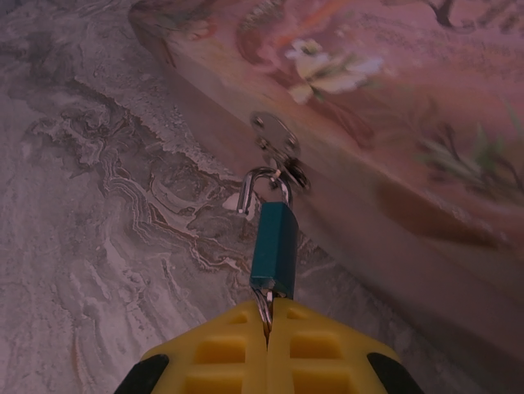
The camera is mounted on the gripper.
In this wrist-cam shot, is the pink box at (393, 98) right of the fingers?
yes
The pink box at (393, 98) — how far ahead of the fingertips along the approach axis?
0.025 metres
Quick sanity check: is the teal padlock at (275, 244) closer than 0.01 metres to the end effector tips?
no
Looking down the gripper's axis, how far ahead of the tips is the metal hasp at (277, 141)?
0.039 metres
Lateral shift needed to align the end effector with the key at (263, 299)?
0.001 metres to the left
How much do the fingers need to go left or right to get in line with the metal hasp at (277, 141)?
0.004 metres to the right
